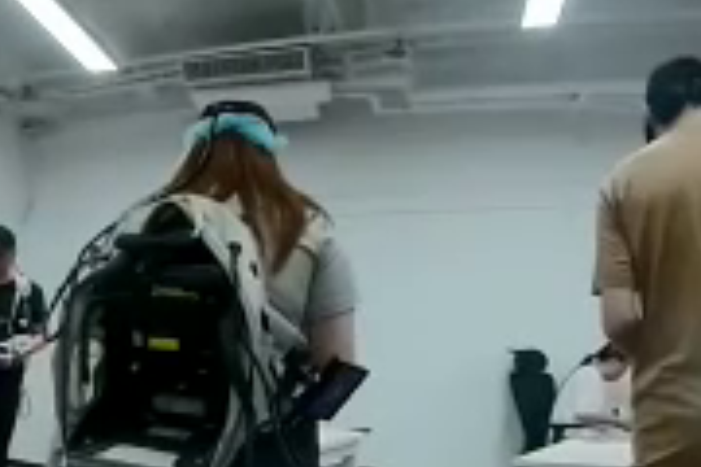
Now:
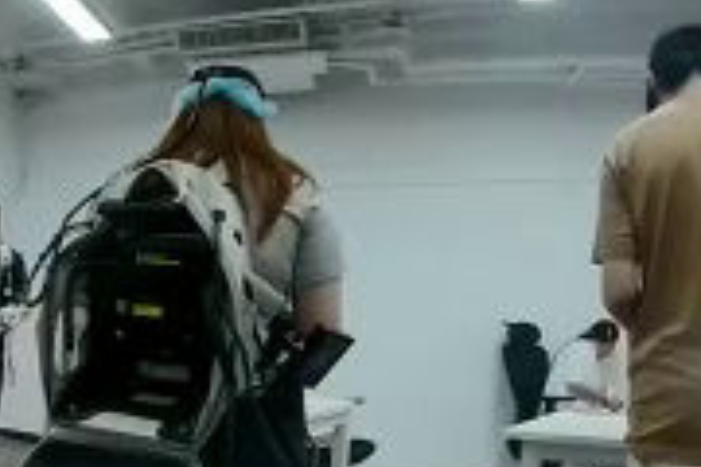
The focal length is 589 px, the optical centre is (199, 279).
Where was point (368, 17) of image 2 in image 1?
[370, 47]
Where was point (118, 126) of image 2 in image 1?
[123, 156]
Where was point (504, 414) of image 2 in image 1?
[512, 443]
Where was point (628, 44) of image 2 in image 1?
[631, 70]
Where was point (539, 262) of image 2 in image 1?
[545, 289]
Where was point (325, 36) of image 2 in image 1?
[328, 66]
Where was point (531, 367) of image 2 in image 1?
[538, 394]
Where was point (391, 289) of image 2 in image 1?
[400, 318]
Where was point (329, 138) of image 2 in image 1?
[334, 166]
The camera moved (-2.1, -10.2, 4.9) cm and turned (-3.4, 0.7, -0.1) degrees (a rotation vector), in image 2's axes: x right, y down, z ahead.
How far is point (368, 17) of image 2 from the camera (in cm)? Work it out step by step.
In image 1: (370, 47)
Lens distortion: too large to triangulate
Depth by eye ≈ 800.6 cm
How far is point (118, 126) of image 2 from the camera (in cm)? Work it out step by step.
In image 1: (123, 156)
Lens distortion: small
Corrected for the turn = (123, 156) rotated by (3.4, -0.7, 0.1) degrees = (115, 119)
Disparity in y = 119 − 126 = -7 px, too small to triangulate
Depth by eye ≈ 984.9 cm
